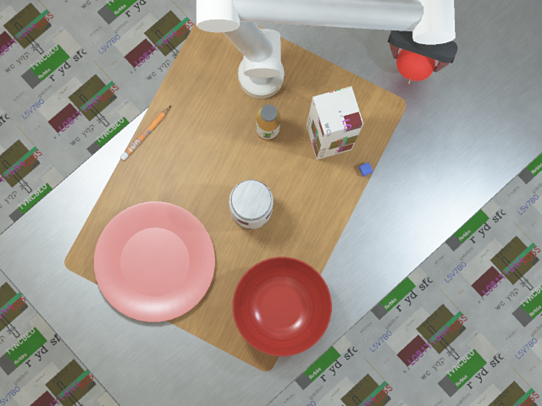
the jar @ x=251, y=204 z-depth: 2.02 m.
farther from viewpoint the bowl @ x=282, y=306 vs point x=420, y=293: Point x=420, y=293.
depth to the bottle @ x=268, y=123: 2.04 m.
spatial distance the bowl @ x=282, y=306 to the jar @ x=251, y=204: 0.22 m.
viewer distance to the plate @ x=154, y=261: 2.11 m.
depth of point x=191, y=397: 2.07 m.
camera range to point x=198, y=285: 2.09 m.
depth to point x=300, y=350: 2.03 m.
